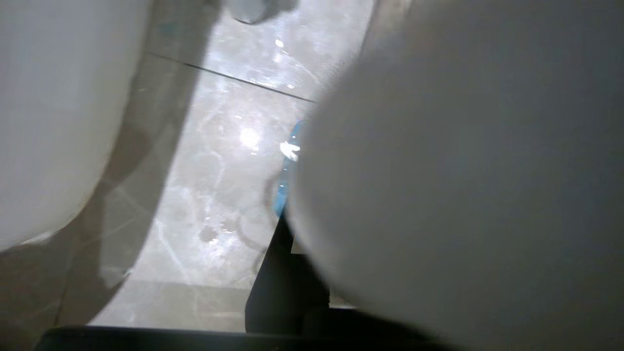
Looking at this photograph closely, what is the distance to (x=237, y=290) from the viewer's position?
1.479ft

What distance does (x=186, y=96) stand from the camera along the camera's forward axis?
16.55 inches

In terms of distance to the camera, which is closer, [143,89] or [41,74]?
[41,74]

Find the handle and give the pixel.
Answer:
(463, 194)

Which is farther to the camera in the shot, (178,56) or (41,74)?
(178,56)

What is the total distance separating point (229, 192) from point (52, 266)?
0.844ft

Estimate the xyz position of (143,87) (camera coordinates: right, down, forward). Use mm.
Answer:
(-224, -118, 415)

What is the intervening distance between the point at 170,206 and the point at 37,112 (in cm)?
17.9

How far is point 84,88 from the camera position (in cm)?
35.3

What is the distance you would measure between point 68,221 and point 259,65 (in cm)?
33.2

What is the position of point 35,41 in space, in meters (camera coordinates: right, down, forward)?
(-0.255, -0.124, 0.287)

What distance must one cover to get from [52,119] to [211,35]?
0.211m

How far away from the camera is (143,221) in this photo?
16.86 inches

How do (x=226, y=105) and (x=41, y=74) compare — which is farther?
(x=226, y=105)

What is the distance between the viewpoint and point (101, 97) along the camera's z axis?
37.9 centimetres

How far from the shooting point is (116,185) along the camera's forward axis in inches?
16.55

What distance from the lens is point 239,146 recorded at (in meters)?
0.434

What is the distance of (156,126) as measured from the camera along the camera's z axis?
0.420 m
